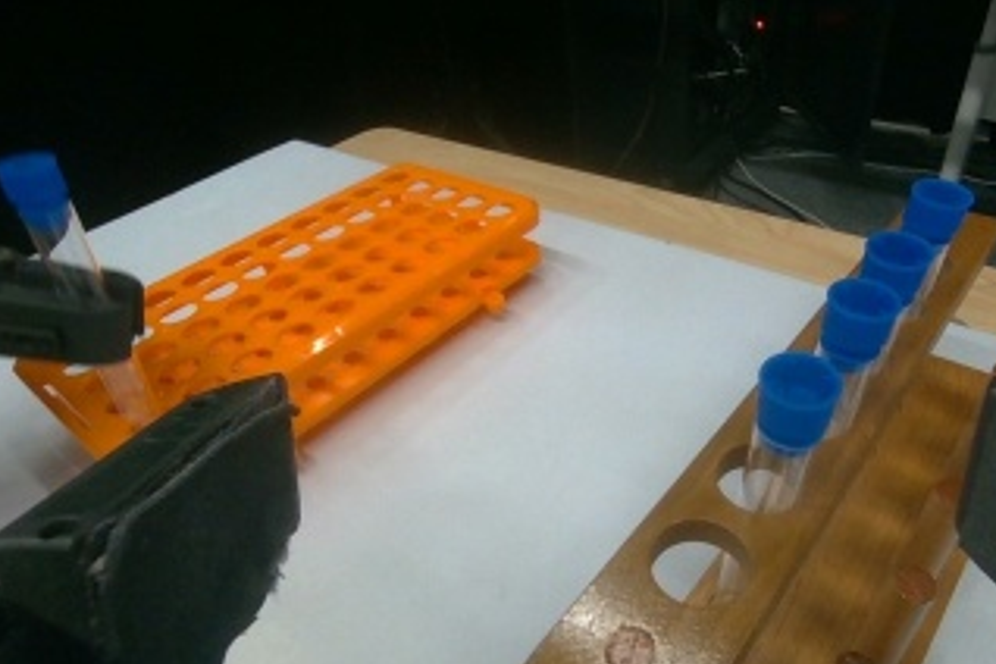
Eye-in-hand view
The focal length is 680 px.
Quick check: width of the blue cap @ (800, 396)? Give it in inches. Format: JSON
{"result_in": 0.6}

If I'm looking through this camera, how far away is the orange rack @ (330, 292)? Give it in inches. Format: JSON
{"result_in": 12.9}

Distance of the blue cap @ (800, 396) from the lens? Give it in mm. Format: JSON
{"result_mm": 141}

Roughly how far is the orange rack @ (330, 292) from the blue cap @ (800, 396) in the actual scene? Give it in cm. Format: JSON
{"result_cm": 24.9}

